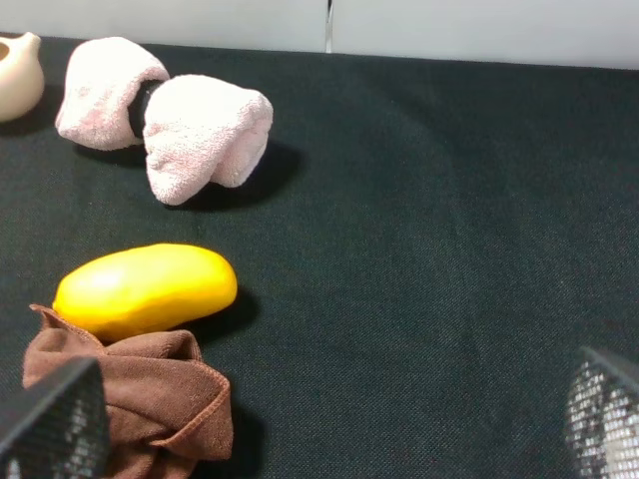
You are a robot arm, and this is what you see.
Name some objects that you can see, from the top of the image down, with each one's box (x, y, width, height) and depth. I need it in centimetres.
1. pink towel: [55, 37, 114, 114]; 51.6 cm
2. pink towel: [144, 75, 130, 130]; 48.7 cm
3. yellow mango: [53, 243, 185, 99]; 39.7 cm
4. brown cloth: [23, 305, 210, 174]; 35.0 cm

